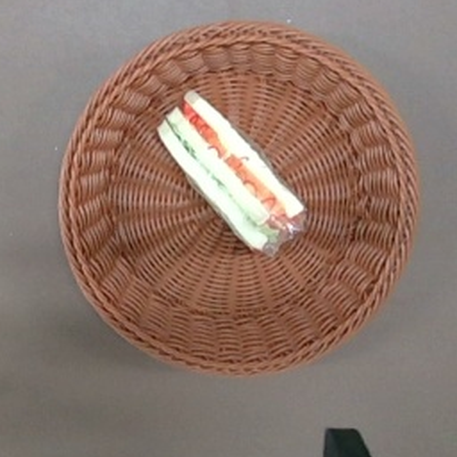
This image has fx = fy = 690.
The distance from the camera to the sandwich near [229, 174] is 51.9 cm.
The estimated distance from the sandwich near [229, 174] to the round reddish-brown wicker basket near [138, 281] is 15.0 cm.
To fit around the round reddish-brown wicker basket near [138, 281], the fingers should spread 29.0 cm.
